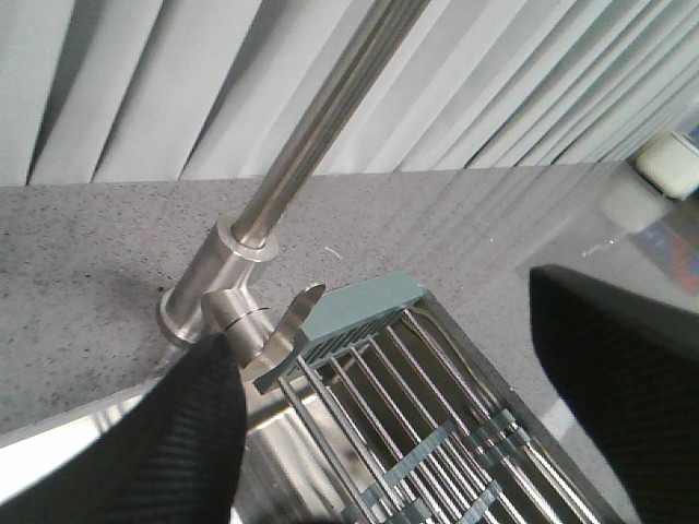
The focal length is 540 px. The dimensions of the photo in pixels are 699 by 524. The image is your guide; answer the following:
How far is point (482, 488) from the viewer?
19.06 inches

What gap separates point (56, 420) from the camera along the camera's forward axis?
0.29 m

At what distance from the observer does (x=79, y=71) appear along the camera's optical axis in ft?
1.09

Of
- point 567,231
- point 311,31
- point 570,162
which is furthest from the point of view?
point 570,162

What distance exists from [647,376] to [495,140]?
0.87m

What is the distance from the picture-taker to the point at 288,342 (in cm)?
31.3

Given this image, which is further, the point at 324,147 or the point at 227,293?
the point at 227,293

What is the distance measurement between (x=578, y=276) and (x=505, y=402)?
0.48m

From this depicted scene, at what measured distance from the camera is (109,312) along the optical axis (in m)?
0.34

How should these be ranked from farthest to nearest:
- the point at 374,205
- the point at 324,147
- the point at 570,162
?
the point at 570,162 > the point at 374,205 > the point at 324,147

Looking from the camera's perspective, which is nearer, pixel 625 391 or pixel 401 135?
pixel 625 391

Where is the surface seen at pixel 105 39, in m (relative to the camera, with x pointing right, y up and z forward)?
(-0.140, 0.120, 0.327)

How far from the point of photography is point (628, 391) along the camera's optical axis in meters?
0.09

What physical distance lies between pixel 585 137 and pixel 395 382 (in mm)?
943

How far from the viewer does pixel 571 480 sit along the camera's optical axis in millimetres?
510

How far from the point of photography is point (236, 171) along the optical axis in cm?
52.8

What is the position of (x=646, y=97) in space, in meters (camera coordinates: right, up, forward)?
(0.712, 0.329, 1.265)

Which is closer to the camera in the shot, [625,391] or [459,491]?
[625,391]

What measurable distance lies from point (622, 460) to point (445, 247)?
0.58 metres

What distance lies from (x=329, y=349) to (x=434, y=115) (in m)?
0.35

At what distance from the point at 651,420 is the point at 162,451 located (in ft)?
0.23

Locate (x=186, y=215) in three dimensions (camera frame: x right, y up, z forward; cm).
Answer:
(-12.3, 1.9, 43.6)

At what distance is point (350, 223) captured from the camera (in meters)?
0.57
